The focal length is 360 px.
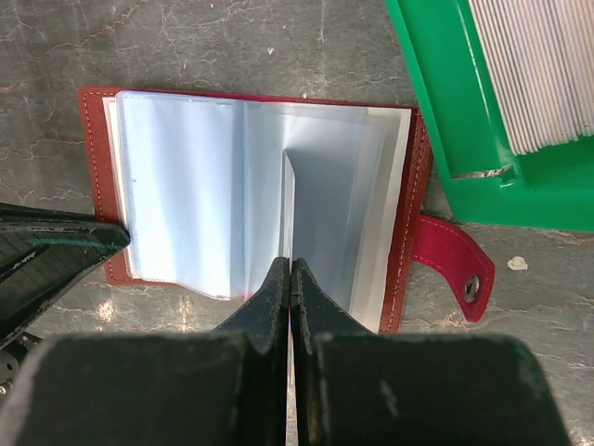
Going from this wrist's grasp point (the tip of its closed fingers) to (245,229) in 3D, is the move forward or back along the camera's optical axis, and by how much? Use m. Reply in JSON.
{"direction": "forward", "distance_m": 0.026}

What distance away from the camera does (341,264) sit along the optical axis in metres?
0.166

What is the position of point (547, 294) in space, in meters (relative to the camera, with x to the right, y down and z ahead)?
(0.103, 0.028, 0.147)

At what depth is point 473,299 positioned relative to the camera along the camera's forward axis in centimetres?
14.1

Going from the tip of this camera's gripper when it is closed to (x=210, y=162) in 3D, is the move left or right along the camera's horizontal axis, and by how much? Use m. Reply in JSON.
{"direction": "left", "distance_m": 0.036}

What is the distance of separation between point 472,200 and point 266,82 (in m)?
0.101

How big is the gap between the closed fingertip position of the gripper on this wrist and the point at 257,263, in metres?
0.034

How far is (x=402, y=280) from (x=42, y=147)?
22.2 cm

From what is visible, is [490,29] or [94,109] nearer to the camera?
[490,29]

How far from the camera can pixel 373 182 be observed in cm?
15.2

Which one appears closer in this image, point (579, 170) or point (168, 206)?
point (579, 170)

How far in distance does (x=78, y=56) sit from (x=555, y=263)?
247mm

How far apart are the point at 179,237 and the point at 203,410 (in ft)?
0.521

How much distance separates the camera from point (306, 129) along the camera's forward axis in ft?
0.507

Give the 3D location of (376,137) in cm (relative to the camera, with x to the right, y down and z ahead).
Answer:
(3.3, -3.5, 14.7)

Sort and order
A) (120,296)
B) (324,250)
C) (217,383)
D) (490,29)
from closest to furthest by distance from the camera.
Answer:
(217,383), (490,29), (324,250), (120,296)

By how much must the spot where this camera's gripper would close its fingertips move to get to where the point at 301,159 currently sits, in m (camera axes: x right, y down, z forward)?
(0.005, -0.046, 0.008)

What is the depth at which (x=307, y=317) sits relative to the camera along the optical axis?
8.8 centimetres

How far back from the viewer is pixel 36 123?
0.216 metres

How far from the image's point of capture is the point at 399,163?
0.482 feet

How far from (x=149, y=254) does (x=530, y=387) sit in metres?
0.185

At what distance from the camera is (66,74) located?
0.198m

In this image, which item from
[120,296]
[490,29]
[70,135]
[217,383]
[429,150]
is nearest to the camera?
[217,383]

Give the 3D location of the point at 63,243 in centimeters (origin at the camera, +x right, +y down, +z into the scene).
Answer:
(-10.9, 0.9, 17.0)

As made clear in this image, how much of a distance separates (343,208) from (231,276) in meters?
0.066

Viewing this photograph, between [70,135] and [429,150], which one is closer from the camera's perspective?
[429,150]

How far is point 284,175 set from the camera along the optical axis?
16.1 centimetres
